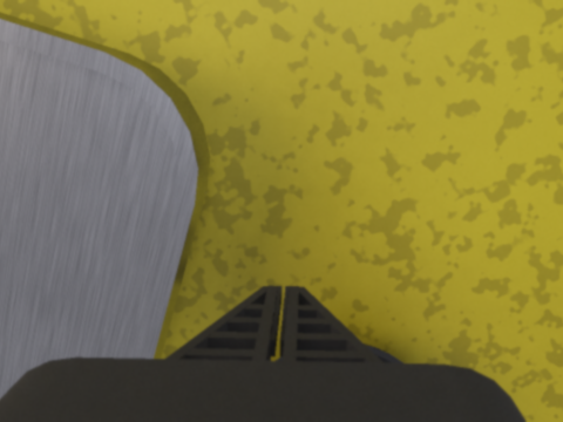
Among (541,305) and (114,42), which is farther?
(541,305)

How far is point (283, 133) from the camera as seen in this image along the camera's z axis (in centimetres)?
24.0

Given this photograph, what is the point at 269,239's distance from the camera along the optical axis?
254 millimetres

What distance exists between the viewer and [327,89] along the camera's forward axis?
233 mm

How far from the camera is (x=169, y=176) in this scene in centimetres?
24.5

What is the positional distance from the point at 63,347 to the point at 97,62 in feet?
0.48

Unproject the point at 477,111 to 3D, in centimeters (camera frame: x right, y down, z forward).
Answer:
(8.7, -4.4, 23.2)

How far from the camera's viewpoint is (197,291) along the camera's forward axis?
0.26m

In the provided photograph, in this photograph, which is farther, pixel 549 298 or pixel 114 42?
pixel 549 298

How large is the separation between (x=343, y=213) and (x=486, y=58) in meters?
0.09

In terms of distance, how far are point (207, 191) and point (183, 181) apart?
0.03m

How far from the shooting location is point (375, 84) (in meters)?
0.23

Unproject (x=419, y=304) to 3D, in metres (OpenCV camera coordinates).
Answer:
(0.068, 0.046, 0.259)

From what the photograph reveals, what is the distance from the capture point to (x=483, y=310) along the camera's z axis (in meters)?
0.26

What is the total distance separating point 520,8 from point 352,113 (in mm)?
81

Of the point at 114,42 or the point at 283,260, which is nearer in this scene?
the point at 114,42

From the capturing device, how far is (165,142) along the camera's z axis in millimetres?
241
